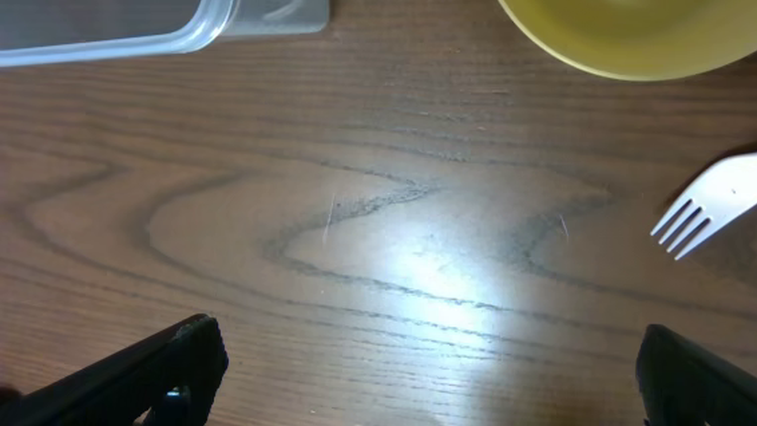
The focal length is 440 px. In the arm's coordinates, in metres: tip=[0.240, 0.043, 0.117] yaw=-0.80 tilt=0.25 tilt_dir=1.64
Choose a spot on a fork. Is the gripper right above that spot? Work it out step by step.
Fork: at (741, 178)
Where the gripper would land: (474, 197)
Gap right in the picture ~ 0.116 m
Gap up in the picture ~ 0.017 m
Picture right, in the arm's axes = (cos(yaw), sin(yaw)) = (cos(-0.80), sin(-0.80)) = (0.697, -0.717)
Picture up, in the arm's axes = (-sin(yaw), cos(yaw)) = (0.717, 0.697)
Move = gap right * picture right + gap up * picture up = 0.116 * (0.697, -0.717) + 0.017 * (0.717, 0.697) = (0.093, -0.071) m
New position = tip + move = (0.240, 0.043) + (0.093, -0.071) = (0.333, -0.028) m
Length of the move = sqrt(0.093**2 + (-0.071)**2) = 0.117 m
Lined up (within 0.02 m)? 0.117 >= 0.02, so no
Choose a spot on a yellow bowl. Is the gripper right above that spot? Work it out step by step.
Yellow bowl: at (639, 18)
Where the gripper would land: (474, 197)
Gap right in the picture ~ 0.067 m
Gap up in the picture ~ 0.083 m
Picture right, in the arm's axes = (cos(yaw), sin(yaw)) = (cos(-0.80), sin(-0.80)) = (0.697, -0.717)
Picture up, in the arm's axes = (-sin(yaw), cos(yaw)) = (0.717, 0.697)
Move = gap right * picture right + gap up * picture up = 0.067 * (0.697, -0.717) + 0.083 * (0.717, 0.697) = (0.106, 0.010) m
New position = tip + move = (0.240, 0.043) + (0.106, 0.010) = (0.346, 0.053) m
Length of the move = sqrt(0.106**2 + 0.010**2) = 0.106 m
Lined up (within 0.02 m)? 0.106 >= 0.02, so no
